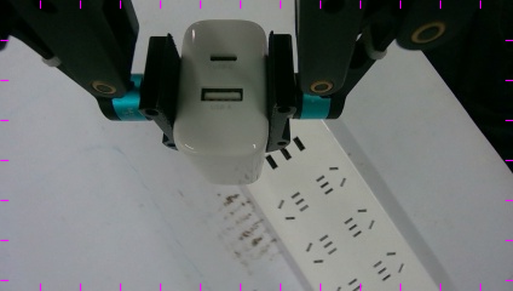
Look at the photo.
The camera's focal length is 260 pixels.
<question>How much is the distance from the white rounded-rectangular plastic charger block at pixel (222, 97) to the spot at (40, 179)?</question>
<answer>259 mm</answer>
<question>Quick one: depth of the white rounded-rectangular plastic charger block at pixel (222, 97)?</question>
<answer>86 mm</answer>
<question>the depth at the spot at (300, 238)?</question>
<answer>217 mm</answer>
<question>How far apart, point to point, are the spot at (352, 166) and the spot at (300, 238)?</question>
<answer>74 mm</answer>
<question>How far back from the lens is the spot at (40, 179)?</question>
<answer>249 mm</answer>
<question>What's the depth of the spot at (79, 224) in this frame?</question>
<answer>246 mm</answer>
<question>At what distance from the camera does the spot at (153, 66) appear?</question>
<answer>81 mm</answer>
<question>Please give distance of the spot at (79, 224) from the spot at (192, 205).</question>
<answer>109 mm</answer>
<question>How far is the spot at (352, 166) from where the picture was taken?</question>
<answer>222 mm</answer>
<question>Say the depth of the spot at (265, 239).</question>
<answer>245 mm</answer>
